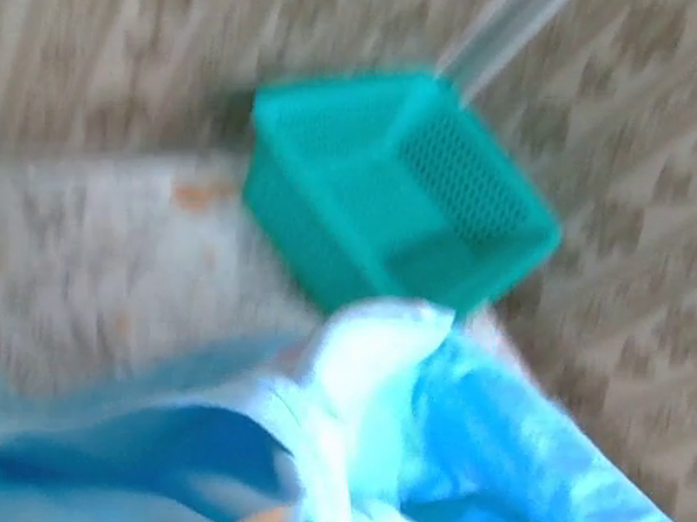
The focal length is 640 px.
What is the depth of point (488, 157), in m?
0.76
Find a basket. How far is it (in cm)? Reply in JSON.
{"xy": [383, 188], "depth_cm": 77.3}
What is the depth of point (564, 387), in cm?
78.5
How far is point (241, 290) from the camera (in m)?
0.58
